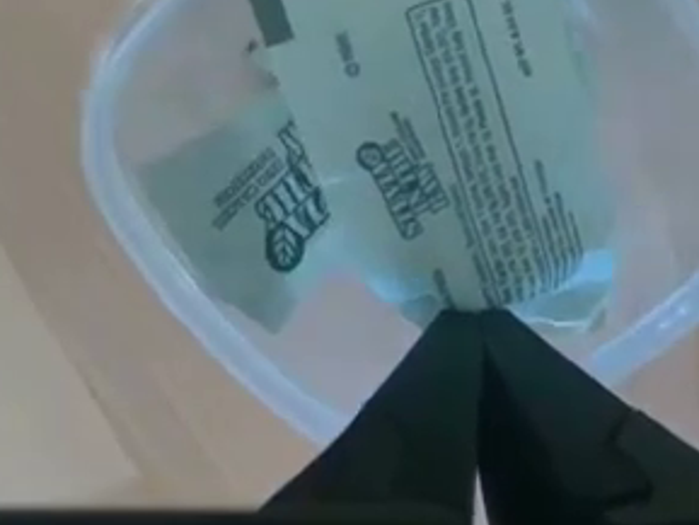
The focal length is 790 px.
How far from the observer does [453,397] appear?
0.241ft

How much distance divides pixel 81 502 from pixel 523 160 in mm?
167

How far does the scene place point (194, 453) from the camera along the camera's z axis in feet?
0.68

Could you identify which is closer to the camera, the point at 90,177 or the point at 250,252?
the point at 250,252

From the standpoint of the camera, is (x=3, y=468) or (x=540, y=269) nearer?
(x=540, y=269)

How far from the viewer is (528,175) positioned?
0.329ft

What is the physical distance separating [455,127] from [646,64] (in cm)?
7.6

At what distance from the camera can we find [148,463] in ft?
0.68

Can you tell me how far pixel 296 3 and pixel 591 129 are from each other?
0.136 feet

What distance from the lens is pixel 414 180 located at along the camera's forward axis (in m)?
0.10

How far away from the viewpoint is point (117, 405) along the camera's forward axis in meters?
0.20

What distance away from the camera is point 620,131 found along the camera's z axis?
160 mm

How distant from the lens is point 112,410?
201mm

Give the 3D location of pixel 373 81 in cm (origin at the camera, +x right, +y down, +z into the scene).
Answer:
(0.3, -2.3, 9.7)

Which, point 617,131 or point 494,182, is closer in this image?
point 494,182

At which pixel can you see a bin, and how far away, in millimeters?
(148, 56), 158 millimeters

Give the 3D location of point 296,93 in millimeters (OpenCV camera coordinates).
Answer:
(-7, -21, 98)
